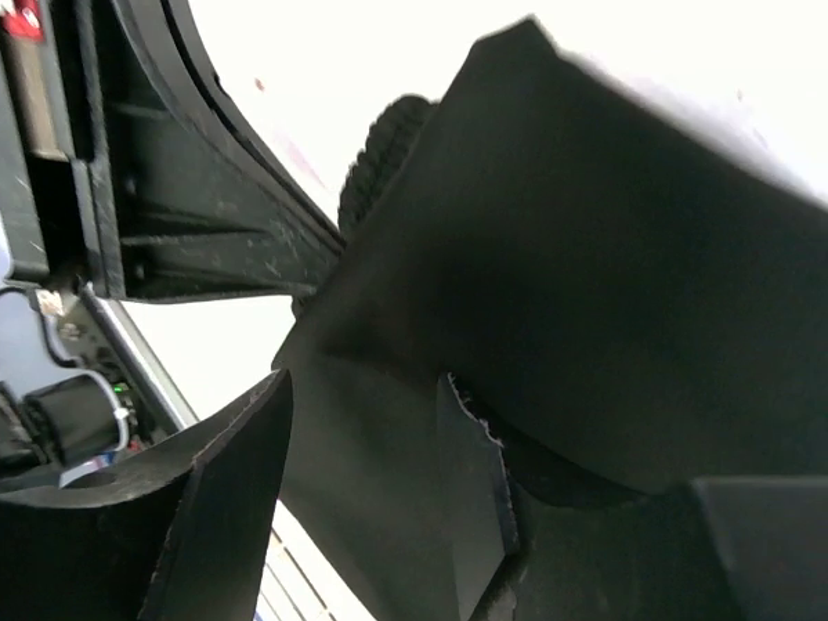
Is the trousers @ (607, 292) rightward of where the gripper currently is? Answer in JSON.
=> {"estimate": true}
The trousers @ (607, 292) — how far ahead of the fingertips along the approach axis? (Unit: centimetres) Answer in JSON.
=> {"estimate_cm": 1}
